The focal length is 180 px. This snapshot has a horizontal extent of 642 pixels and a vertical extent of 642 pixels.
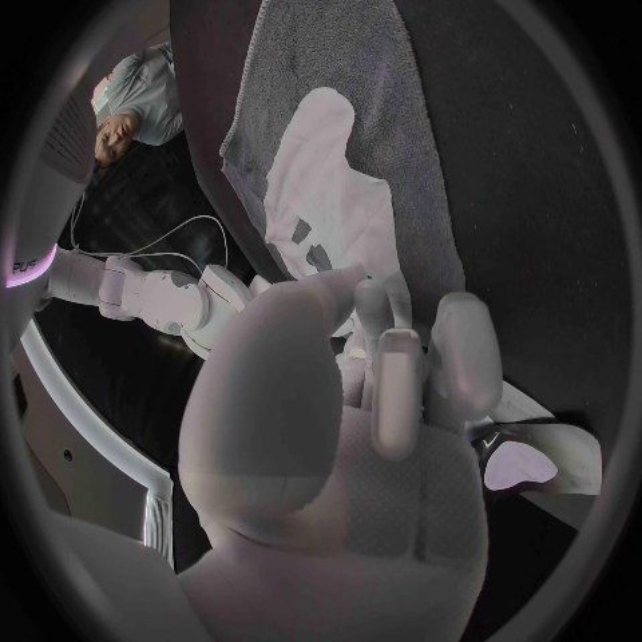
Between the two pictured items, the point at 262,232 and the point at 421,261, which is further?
the point at 262,232

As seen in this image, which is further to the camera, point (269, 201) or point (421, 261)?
point (269, 201)

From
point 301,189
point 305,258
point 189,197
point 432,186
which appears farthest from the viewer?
point 189,197

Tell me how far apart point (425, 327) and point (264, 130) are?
184 millimetres

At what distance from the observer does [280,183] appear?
15.2cm

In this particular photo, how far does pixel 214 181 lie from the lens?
329 millimetres

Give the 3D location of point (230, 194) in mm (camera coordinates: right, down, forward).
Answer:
(-191, -213, 310)

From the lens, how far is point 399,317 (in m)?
0.147

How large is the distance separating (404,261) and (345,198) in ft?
0.169

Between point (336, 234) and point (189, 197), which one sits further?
point (189, 197)

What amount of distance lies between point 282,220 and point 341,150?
0.415 ft

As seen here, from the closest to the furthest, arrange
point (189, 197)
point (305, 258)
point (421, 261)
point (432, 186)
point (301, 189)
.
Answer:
point (432, 186) < point (421, 261) < point (301, 189) < point (305, 258) < point (189, 197)

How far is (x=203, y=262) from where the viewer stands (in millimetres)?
965

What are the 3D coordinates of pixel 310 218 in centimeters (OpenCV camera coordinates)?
(-1.1, -7.8, 15.7)

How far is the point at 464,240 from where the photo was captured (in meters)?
0.070

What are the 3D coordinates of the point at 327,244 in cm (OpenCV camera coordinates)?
(0.4, -6.0, 16.5)

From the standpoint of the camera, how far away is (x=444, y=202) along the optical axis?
0.217 feet

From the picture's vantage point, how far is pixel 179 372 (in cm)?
103.0

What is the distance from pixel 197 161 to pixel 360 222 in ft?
1.606

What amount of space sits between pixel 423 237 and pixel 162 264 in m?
1.294

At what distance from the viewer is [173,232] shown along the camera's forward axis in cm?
80.1

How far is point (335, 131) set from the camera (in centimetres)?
8.2
